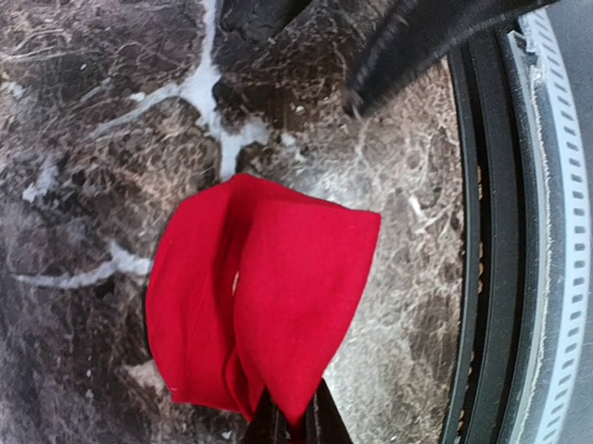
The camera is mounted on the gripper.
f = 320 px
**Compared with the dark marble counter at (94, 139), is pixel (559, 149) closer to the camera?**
No

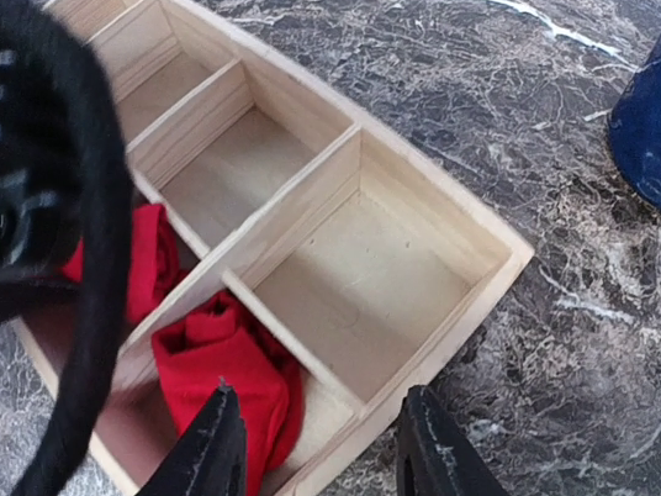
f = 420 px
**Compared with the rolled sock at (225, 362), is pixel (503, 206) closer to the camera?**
No

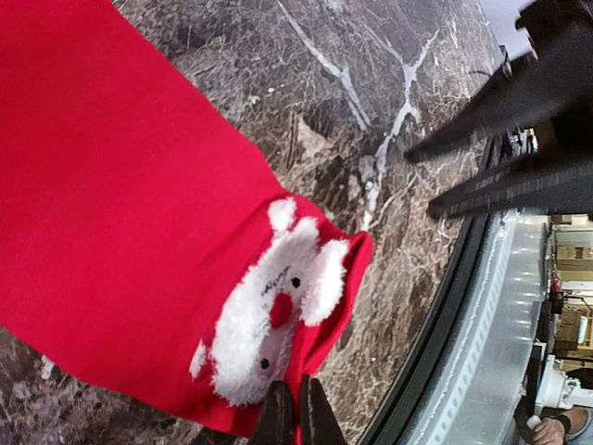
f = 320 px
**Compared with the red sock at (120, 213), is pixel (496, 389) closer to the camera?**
No

